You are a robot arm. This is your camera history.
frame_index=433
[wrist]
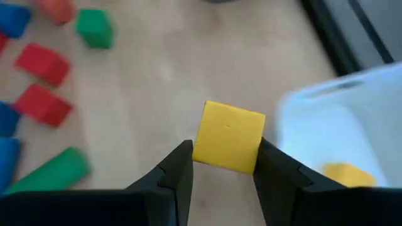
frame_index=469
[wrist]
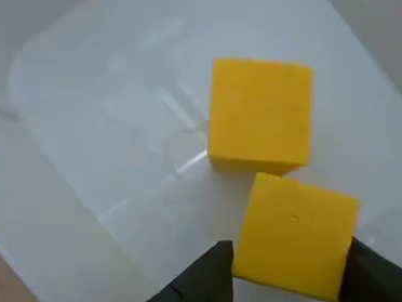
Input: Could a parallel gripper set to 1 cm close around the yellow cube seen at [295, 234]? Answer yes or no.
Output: No.
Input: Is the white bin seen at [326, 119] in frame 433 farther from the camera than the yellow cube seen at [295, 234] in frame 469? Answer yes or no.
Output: Yes.
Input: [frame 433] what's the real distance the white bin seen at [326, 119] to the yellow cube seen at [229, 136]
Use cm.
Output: 18.9 cm.
